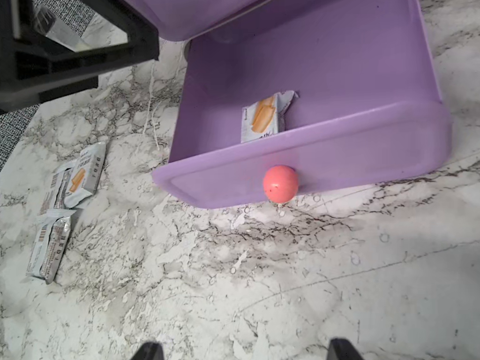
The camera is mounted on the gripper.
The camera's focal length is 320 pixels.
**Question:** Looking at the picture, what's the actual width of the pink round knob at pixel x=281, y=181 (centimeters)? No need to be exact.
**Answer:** 2 cm

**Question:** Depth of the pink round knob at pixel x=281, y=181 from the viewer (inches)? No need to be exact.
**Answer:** 8 in

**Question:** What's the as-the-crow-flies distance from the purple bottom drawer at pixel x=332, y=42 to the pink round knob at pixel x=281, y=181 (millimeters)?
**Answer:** 153 mm

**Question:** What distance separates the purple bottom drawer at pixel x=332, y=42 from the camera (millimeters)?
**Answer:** 286 mm

